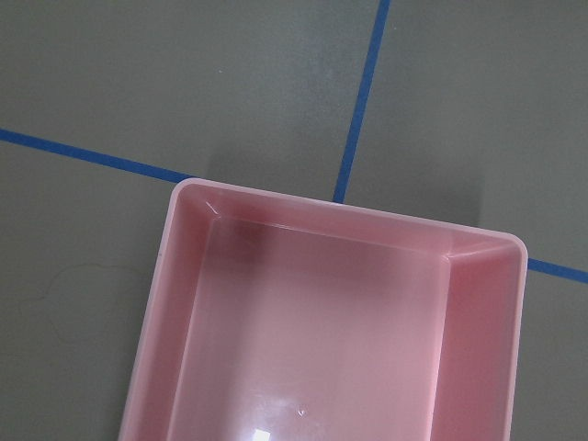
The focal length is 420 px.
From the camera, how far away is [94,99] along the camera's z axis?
0.396 metres

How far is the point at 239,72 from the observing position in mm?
404

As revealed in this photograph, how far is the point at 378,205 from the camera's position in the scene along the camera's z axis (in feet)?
1.287

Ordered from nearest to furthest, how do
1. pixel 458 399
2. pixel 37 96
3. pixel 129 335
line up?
pixel 458 399, pixel 129 335, pixel 37 96

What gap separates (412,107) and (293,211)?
0.175 m

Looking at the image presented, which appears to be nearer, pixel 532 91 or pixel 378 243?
pixel 378 243

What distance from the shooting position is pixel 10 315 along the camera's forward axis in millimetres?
370

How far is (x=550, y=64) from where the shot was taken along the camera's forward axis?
1.365ft

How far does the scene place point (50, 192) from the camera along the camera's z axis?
0.384m

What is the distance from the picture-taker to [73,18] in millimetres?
406

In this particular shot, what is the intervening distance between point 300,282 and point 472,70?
10.39 inches

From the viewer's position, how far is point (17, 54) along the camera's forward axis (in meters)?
0.400

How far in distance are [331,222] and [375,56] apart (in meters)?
0.183

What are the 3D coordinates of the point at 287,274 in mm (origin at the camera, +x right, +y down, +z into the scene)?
(-7, 49, 379)

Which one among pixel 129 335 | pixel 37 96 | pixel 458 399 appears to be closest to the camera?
pixel 458 399

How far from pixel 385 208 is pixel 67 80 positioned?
0.320 m

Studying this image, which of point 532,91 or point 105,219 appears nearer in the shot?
point 105,219

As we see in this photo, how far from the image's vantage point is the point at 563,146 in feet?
1.332

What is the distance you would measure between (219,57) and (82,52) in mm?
129

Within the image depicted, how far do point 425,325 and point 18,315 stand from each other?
0.358 meters

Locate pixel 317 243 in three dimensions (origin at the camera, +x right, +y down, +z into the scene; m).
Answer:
(0.020, 0.022, 0.383)

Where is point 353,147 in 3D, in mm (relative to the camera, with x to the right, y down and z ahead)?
(55, -67, 399)

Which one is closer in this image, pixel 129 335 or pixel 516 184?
pixel 129 335
